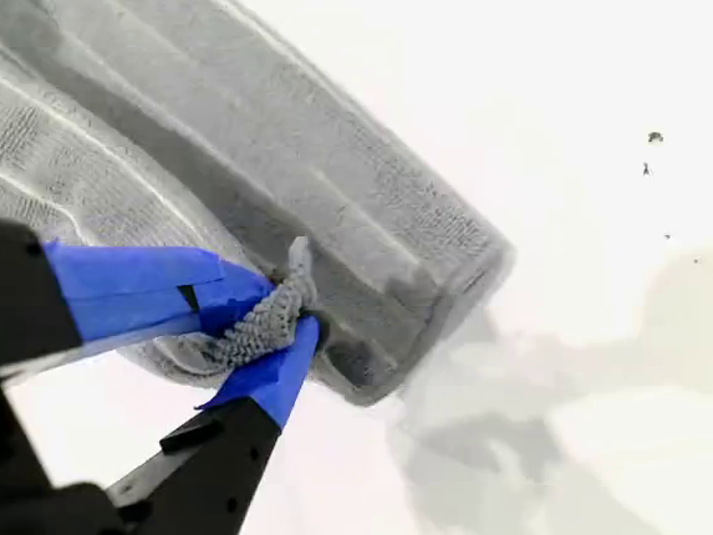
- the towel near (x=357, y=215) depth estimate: 181 mm
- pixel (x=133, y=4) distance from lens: 192 mm
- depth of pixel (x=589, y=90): 169 mm
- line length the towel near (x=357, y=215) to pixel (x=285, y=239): 25 mm
